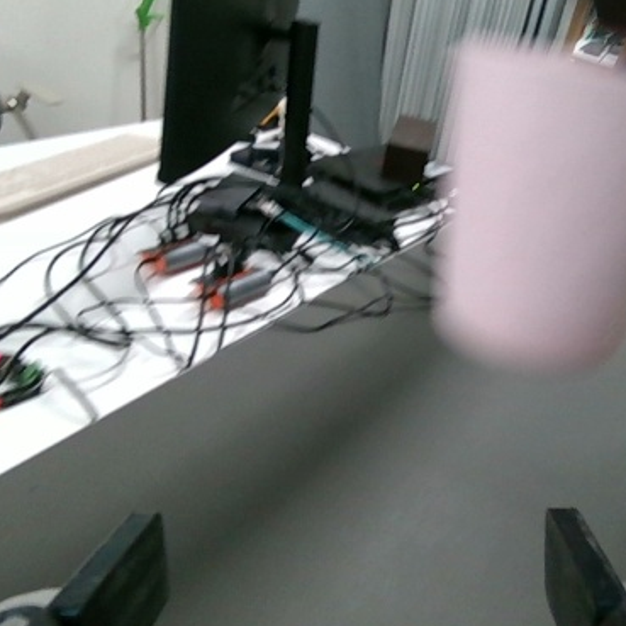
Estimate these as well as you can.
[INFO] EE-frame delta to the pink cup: 74 millimeters to the right, then 109 millimeters up, then 84 millimeters forward
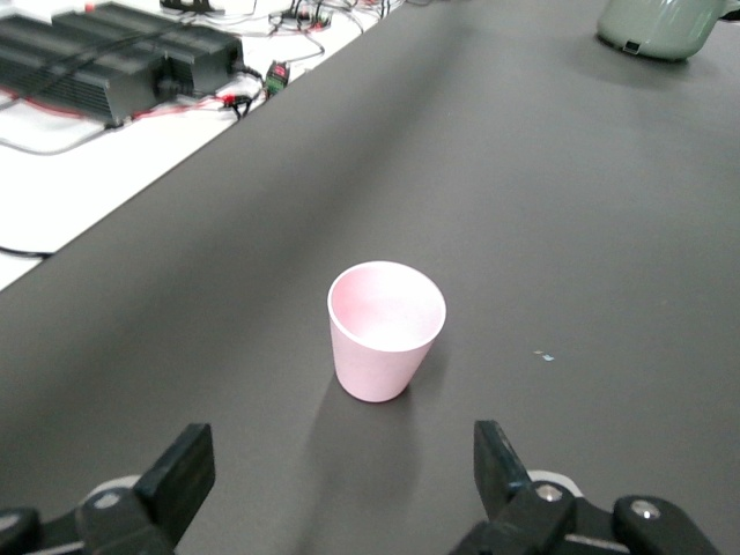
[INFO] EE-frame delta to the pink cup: 20 millimeters to the right, then 27 millimeters up, then 173 millimeters forward
